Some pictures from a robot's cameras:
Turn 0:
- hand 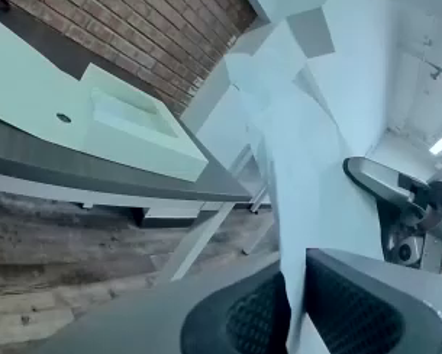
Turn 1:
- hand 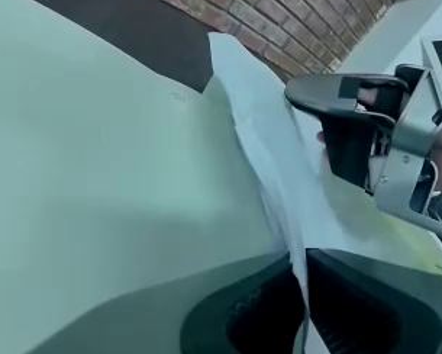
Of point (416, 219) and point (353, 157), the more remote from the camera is point (353, 157).
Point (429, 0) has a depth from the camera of 16.1 inches.
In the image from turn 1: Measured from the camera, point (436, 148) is 4.2 inches away.
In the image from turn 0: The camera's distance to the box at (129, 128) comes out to 14.6 inches.
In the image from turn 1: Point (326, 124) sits 7.3 inches from the camera.
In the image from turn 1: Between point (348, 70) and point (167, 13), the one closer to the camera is point (167, 13).
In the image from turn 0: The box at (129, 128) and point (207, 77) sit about 38.9 inches from each other.
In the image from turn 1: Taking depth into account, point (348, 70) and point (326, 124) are 30.9 inches apart.
